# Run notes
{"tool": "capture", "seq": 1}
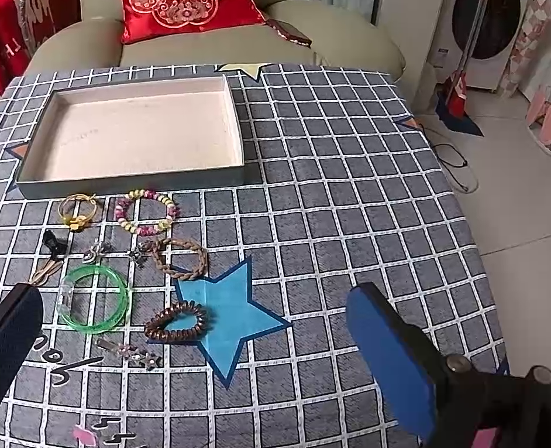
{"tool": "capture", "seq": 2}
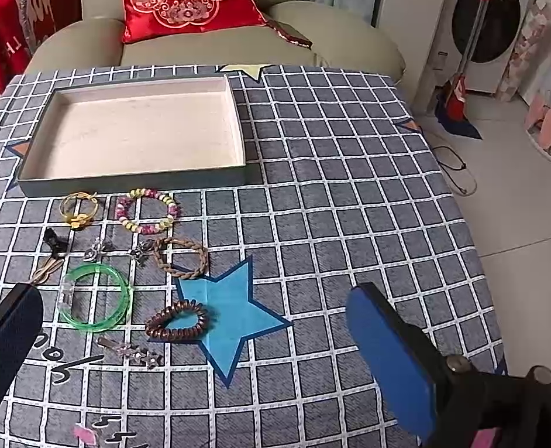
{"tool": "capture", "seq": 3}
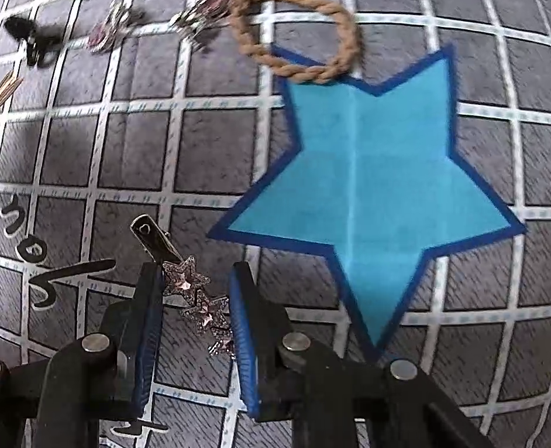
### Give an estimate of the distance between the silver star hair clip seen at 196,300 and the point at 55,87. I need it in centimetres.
around 13.9 centimeters

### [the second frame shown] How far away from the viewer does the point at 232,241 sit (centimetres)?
around 39.7 centimeters

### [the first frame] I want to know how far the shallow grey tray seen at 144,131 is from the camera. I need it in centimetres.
around 47.6 centimeters

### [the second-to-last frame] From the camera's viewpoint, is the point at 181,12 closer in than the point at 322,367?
no

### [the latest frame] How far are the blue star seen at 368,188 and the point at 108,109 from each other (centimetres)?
around 12.5 centimeters

